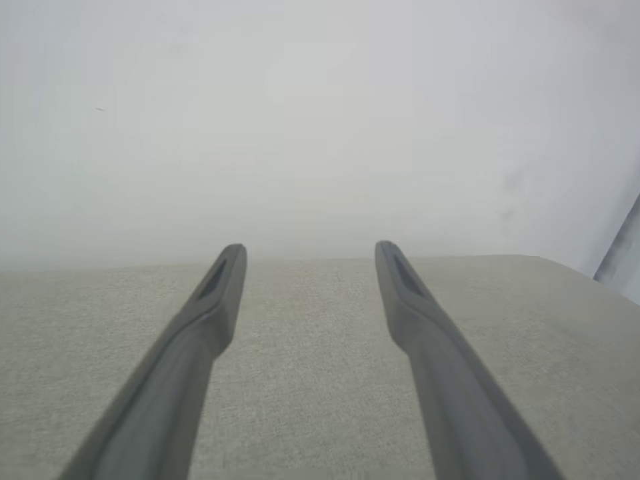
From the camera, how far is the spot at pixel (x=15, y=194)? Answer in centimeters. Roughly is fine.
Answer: About 48 cm.
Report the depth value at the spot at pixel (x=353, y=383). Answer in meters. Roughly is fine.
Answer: About 0.27 m.
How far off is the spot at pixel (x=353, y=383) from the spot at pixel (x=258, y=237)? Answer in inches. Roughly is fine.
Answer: About 15 in.
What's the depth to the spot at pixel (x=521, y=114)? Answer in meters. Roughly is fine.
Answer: About 0.68 m.
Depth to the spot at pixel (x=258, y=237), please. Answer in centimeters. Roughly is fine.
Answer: About 62 cm.
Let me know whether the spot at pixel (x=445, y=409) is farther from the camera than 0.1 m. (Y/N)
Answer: N.
